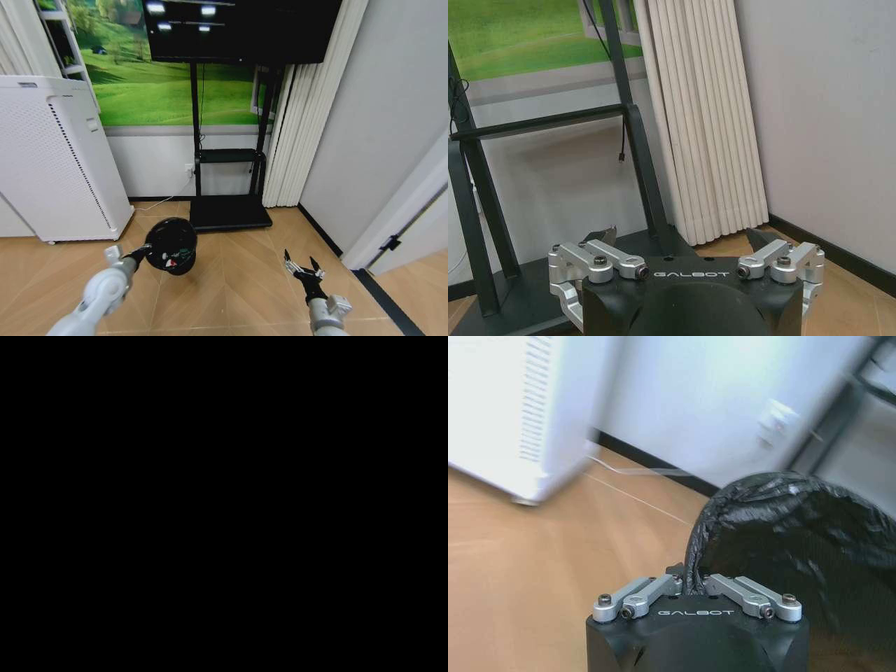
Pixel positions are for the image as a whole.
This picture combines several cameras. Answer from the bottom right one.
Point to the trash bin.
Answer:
[798, 538]

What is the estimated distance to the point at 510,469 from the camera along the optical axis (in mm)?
638

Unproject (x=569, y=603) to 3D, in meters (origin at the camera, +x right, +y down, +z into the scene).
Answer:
(-0.217, 0.200, 0.573)

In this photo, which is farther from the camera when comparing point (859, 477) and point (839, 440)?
point (859, 477)

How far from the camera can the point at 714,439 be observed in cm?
101.5

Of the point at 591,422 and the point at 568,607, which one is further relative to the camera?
the point at 591,422

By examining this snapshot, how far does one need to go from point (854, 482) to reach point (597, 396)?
90.8 cm

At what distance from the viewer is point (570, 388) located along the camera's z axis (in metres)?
0.597

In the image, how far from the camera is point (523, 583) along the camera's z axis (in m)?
0.570

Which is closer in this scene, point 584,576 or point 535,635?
point 535,635

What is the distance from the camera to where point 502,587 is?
0.545 metres

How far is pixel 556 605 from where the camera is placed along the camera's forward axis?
55.9 centimetres

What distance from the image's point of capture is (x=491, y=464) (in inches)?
25.30

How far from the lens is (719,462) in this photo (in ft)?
3.463

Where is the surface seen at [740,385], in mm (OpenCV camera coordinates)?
(222, -405, 906)

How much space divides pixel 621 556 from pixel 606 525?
11.7cm

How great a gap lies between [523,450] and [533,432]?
0.173 feet

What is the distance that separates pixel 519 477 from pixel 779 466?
2.746 ft
